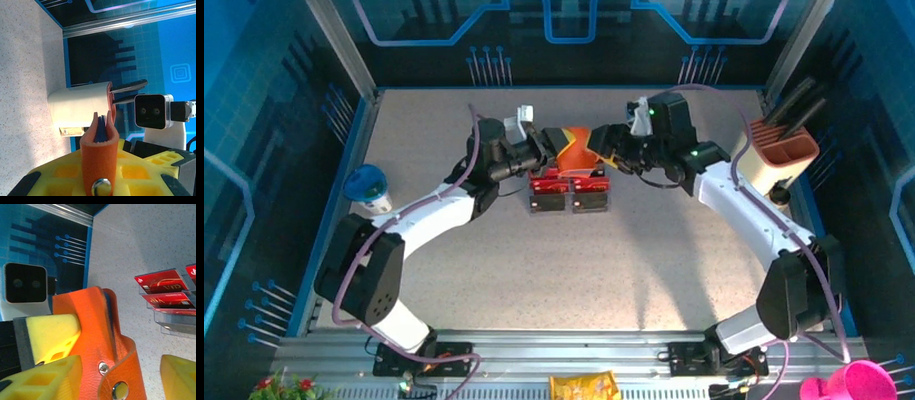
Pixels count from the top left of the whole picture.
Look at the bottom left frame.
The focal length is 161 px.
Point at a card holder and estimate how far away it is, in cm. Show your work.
Position in the image: (94, 338)
Opposite edges: (82, 289), (112, 388)
Span in pixels = sqrt((112 - 82)^2 + (388 - 289)^2) = 103 px
True span ≈ 6.1 cm
Distance from the camera = focal length * true span / span in pixels = 161 * 6.1 / 103 = 9.5 cm
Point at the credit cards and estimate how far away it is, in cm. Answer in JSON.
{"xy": [163, 281], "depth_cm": 25.0}
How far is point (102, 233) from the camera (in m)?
0.634
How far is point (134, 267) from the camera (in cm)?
46.0
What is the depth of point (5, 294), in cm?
15.4
